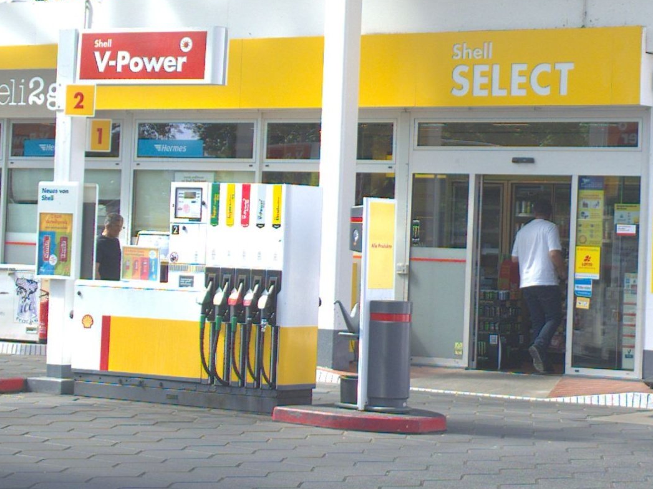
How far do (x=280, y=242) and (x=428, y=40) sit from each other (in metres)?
5.79

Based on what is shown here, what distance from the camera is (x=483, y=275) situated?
23105 millimetres

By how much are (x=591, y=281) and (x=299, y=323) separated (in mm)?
5347

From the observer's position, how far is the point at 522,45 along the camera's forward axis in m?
22.6

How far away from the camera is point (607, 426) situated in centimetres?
1841

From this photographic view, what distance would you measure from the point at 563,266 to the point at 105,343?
583cm

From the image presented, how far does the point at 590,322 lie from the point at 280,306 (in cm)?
550

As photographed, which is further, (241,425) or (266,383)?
(266,383)

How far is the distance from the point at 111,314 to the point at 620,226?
19.7 ft

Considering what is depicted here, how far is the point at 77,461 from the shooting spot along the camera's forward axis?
13.9 m

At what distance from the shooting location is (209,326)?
1853cm

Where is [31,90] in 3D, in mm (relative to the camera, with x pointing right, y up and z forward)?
(-3660, 1903, 26603)

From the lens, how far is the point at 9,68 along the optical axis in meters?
26.8

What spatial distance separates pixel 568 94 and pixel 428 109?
79.1 inches

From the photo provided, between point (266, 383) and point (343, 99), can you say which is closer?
point (266, 383)

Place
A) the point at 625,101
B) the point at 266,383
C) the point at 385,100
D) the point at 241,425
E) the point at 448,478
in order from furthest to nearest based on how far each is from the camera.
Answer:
the point at 385,100
the point at 625,101
the point at 266,383
the point at 241,425
the point at 448,478

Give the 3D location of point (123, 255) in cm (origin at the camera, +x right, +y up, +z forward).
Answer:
(-221, -12, 2329)

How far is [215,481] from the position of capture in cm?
1325

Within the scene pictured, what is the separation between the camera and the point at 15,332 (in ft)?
85.1

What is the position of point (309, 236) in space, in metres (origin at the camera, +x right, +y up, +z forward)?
(-0.14, 0.07, 18.00)

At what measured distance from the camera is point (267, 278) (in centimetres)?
1812

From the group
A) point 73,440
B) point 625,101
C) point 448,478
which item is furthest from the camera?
point 625,101

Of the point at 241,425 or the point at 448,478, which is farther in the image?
the point at 241,425
